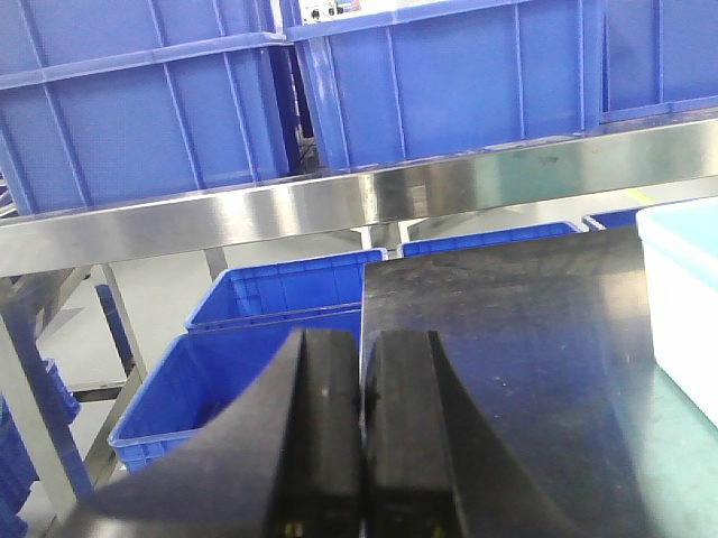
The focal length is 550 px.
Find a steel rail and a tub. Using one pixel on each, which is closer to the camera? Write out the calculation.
Steel rail: pixel (337, 203), depth: about 59.2 cm
Tub: pixel (686, 291), depth: about 31.1 cm
Compare the depths: 31.1 < 59.2
Closer to the camera: tub
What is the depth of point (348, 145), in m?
0.639
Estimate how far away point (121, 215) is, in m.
0.600
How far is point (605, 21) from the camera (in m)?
0.689
